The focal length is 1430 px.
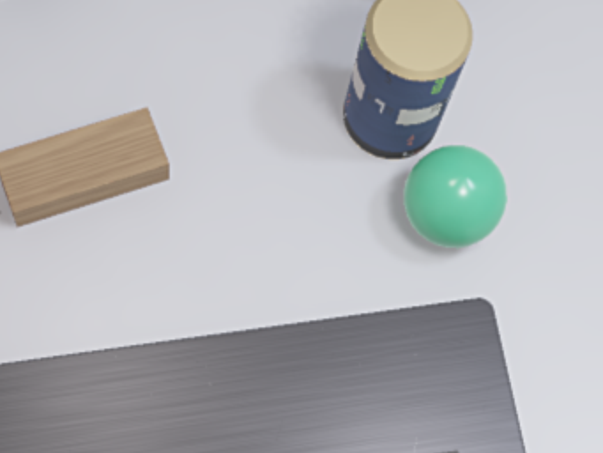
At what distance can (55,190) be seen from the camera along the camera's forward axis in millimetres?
921

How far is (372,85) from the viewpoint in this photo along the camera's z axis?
0.900 m

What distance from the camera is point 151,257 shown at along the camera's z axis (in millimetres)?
938

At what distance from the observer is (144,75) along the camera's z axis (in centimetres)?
98.6

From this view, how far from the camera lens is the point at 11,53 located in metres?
0.983

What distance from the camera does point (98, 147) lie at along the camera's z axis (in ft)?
3.068
